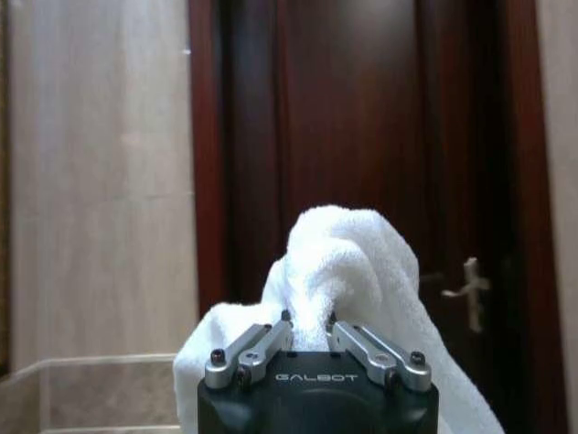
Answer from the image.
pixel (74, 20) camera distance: 82.2 cm.
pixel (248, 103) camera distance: 85.5 cm.
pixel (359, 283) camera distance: 19.5 cm.
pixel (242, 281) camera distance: 82.3 cm.
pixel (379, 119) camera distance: 82.3 cm.
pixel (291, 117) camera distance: 84.4 cm.
